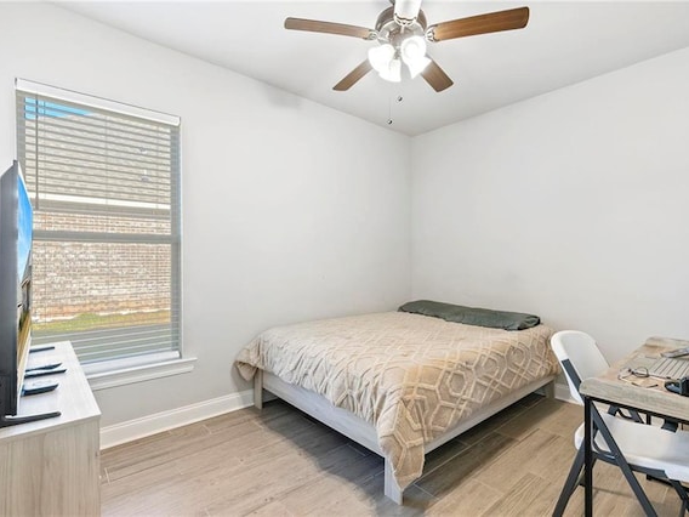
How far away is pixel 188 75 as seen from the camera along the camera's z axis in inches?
98.7

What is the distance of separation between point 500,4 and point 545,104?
4.66ft

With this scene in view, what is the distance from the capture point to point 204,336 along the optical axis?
259 centimetres

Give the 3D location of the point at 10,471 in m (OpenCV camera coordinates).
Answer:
(-0.93, 0.59, 0.96)

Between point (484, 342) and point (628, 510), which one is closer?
point (628, 510)

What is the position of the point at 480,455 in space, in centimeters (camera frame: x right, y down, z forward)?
(83, 120, 210)

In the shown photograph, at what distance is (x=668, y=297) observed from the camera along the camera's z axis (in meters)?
2.48

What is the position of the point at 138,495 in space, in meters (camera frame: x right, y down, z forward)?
(-1.04, 1.20, 1.75)

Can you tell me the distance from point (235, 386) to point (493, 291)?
255 cm

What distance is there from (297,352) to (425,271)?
7.20 ft

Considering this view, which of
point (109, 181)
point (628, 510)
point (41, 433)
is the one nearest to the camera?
point (41, 433)

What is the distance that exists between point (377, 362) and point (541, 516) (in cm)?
100

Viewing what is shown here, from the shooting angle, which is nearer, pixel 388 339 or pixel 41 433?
pixel 41 433

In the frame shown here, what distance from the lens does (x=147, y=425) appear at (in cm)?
232

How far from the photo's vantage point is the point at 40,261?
2016mm

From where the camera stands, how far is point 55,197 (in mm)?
2065

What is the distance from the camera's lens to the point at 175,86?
245cm

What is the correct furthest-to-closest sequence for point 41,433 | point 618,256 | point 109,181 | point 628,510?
1. point 618,256
2. point 109,181
3. point 628,510
4. point 41,433

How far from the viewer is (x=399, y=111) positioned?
11.3ft

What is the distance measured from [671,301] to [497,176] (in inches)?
66.0

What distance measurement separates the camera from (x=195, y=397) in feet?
8.36

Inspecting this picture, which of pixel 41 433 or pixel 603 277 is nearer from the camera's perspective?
pixel 41 433

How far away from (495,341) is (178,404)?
2270 millimetres
